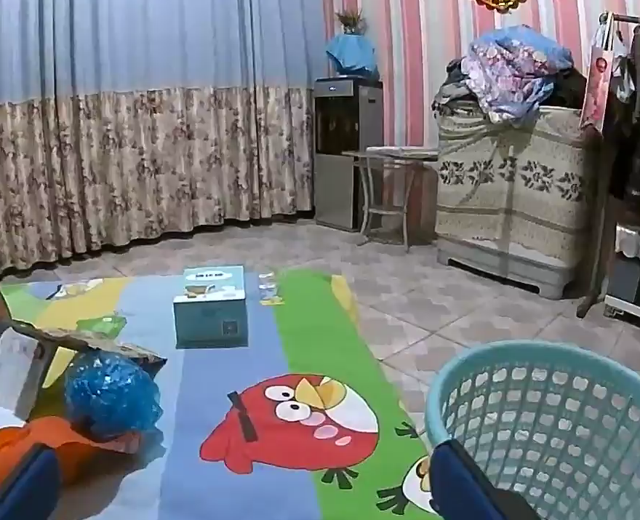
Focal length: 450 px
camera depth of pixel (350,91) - 278 cm.
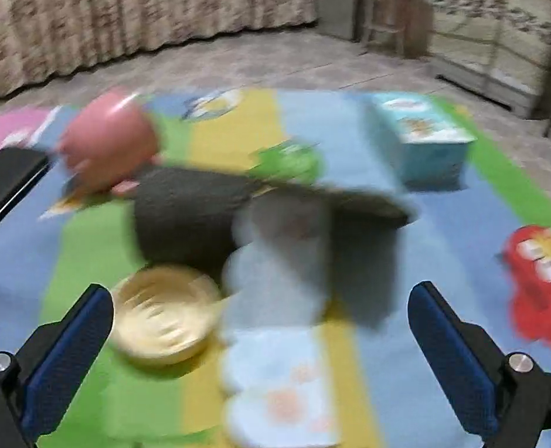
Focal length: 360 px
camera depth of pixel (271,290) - 20 cm.
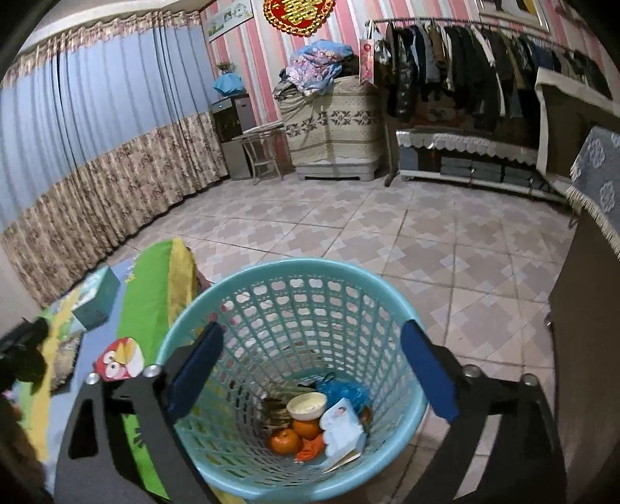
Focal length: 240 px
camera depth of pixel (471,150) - 132 cm.
